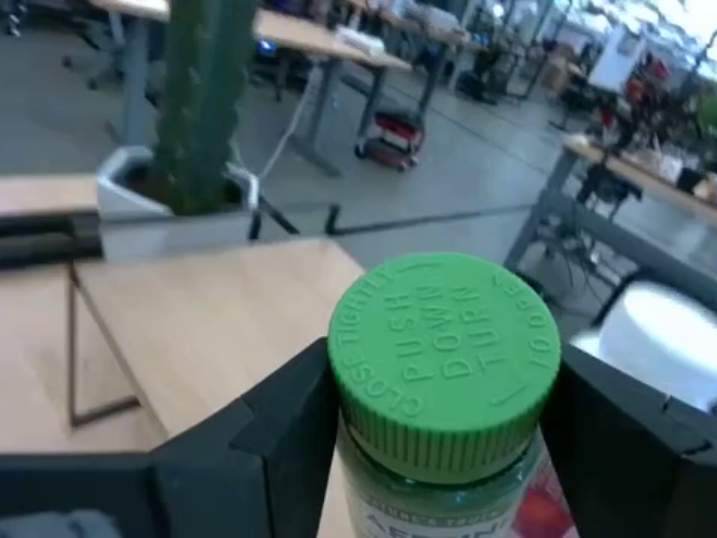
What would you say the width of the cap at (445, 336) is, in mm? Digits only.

39

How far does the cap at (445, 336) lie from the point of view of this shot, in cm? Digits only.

8.8

